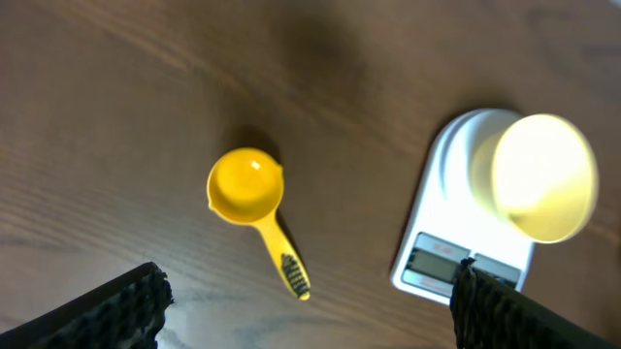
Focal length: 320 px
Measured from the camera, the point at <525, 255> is 13.8 inches away.
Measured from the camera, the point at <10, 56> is 10.1 inches away.
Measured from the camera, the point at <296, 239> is 12.1 inches away.
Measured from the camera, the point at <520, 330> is 2.8 inches away.
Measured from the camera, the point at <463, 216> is 13.0 inches away.
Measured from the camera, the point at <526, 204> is 13.1 inches away.
